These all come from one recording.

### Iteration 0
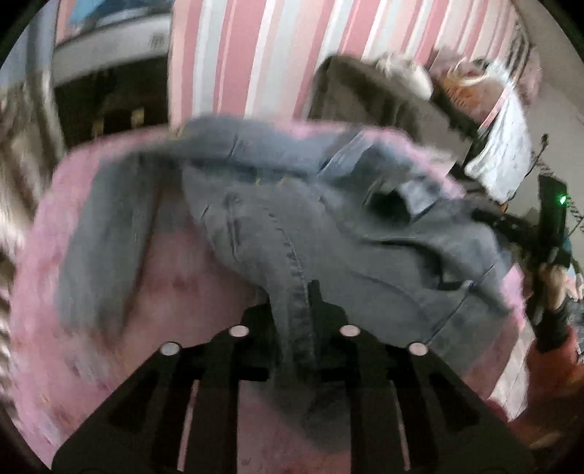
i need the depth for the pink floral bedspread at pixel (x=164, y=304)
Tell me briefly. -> Its depth is about 19.3 cm.
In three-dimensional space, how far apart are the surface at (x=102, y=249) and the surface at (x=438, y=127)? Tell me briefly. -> Looks like 104.8 cm.
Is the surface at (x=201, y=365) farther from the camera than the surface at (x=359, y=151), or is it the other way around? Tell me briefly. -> My answer is the surface at (x=359, y=151).

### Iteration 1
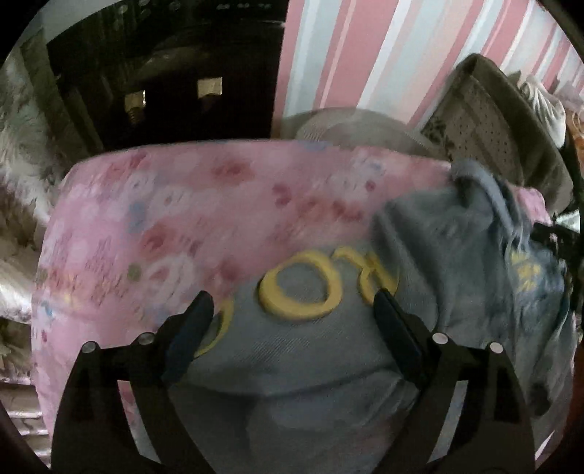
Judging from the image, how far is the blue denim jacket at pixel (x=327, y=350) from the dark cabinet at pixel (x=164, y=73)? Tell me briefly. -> Straight line: 39.0 cm.
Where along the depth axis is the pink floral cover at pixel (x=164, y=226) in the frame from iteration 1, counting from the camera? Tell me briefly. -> Its depth is about 15.6 cm.
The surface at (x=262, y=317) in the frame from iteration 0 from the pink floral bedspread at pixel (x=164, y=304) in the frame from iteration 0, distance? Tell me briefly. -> Roughly 16.0 cm in a straight line.
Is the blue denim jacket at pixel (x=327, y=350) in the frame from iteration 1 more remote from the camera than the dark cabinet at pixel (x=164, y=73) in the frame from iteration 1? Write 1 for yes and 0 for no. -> 0
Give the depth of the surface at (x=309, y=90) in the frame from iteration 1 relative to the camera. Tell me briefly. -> Around 58.7 cm.
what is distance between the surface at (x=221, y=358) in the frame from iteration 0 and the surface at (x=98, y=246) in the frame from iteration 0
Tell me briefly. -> About 24.8 cm.
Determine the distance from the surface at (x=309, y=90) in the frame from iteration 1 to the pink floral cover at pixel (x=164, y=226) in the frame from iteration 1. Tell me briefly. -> It's about 62.8 cm.
